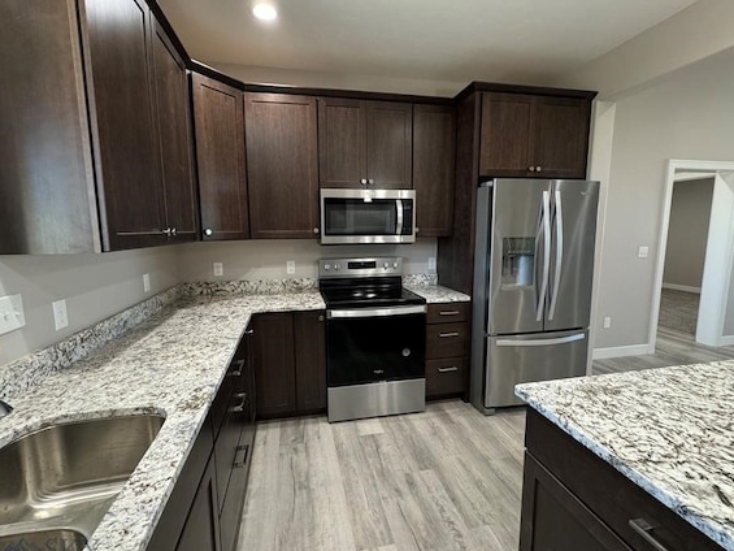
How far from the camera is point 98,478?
958mm

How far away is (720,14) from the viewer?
1.90m

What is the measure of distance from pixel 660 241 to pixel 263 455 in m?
4.24

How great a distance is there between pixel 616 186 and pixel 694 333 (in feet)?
8.59

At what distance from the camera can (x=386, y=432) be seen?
7.90 feet

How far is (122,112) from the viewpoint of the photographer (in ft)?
3.77

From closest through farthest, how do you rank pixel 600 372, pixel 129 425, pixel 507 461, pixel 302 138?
pixel 129 425, pixel 507 461, pixel 302 138, pixel 600 372

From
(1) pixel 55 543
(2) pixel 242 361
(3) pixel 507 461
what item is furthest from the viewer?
(3) pixel 507 461

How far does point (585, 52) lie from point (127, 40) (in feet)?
9.50

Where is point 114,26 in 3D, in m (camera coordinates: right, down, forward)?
(-0.84, -0.83, 1.11)

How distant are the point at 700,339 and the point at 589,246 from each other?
118 inches

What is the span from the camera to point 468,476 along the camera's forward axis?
1992 millimetres

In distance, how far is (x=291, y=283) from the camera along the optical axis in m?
2.92

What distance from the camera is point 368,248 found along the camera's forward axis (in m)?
3.01

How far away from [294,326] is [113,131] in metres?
1.57

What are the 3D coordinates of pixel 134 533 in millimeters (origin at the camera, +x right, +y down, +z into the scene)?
(-393, 435, 570)

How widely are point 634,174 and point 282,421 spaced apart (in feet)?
13.2

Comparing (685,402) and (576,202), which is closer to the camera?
(685,402)

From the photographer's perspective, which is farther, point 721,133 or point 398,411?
point 721,133

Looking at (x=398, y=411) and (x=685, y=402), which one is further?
(x=398, y=411)

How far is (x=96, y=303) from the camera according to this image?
1532mm

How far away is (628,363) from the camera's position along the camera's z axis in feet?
11.8

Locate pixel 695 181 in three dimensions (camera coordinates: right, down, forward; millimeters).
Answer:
(6604, -1904, 7090)
